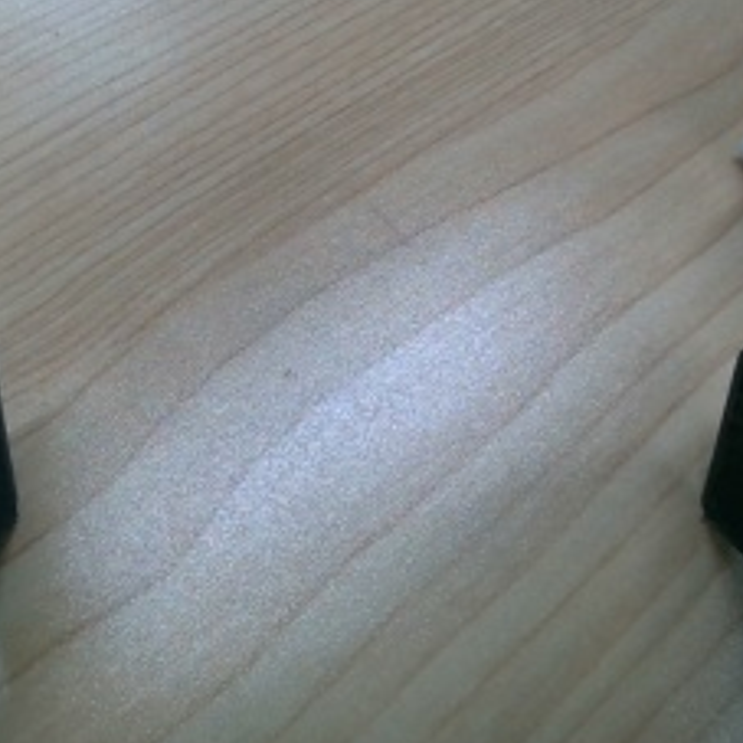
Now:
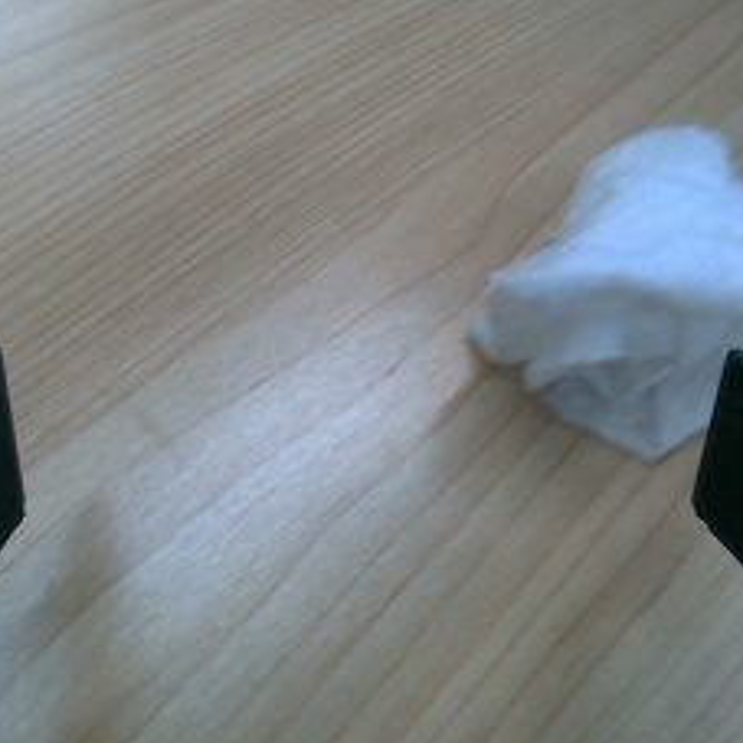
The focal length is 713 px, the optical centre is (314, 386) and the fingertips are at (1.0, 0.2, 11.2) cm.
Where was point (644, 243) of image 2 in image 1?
out of view
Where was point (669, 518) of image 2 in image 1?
out of view
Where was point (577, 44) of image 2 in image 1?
out of view
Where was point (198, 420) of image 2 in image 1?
[439, 221]
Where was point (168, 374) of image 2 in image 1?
[406, 173]
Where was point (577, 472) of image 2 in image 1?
out of view
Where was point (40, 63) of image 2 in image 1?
out of view
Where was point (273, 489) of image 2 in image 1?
[526, 294]
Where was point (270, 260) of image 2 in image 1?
[510, 68]
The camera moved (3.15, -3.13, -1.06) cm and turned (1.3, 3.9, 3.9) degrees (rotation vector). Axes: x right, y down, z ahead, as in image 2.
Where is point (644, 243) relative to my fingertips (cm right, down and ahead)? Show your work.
Match in image 1: out of view, so can't triangulate
Depth by eye ≈ 9.9 cm
Right of the camera = (x - centre x) × depth / focal length = (644 - 314) × 9.9 / 713 = 4.6 cm
Down from the camera = (y - centre y) × depth / focal length = (243 - 386) × 9.9 / 713 = -2.0 cm
Offset = (right, down, depth) - fingertips = (4.6, -2.0, 9.9) - (1.0, 0.2, 11.2) = (3.6, -2.2, -1.3) cm
Between the fingers? no
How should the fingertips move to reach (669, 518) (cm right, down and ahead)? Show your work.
Match in image 1: out of view, so can't triangulate
Depth by eye ≈ 12.3 cm
Right of the camera = (x - centre x) × depth / focal length = (669 - 314) × 12.3 / 713 = 6.1 cm
Down from the camera = (y - centre y) × depth / focal length = (518 - 386) × 12.3 / 713 = 2.3 cm
Offset = (right, down, depth) - fingertips = (6.1, 2.3, 12.3) - (1.0, 0.2, 11.2) = (5.1, 2.1, 1.1) cm
Between the fingers? no
